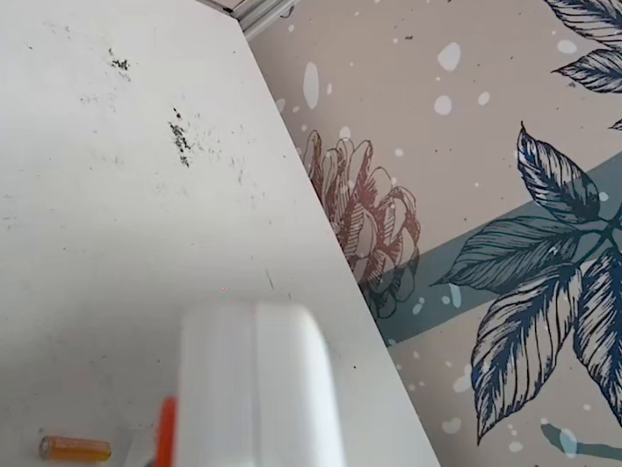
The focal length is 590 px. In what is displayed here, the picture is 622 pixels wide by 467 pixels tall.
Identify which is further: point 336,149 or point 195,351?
point 336,149

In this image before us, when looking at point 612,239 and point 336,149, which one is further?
point 336,149

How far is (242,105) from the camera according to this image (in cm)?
74.4

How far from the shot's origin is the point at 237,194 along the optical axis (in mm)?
637

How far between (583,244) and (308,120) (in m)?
0.388

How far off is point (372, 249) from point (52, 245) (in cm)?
55.2

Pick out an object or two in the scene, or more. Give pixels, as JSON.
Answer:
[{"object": "white remote control", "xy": [257, 411]}]

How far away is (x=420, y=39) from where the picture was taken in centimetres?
81.6

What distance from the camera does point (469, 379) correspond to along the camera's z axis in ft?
2.727

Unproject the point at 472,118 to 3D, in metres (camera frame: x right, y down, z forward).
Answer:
(0.205, -0.145, 0.796)

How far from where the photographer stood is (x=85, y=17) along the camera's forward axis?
0.521 metres

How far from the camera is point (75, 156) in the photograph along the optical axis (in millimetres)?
435

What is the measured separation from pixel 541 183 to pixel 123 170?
20.57 inches

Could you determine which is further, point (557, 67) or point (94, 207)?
point (557, 67)

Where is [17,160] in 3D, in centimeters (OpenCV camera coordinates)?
(-20.2, -4.7, 38.1)

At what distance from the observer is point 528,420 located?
31.79 inches

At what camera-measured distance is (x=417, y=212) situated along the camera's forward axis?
83.9 centimetres

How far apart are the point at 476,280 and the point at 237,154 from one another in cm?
35.2
